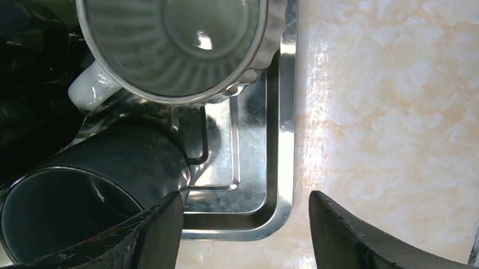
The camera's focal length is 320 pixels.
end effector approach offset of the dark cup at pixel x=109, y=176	14 mm.
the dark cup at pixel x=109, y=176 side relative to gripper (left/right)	Left.
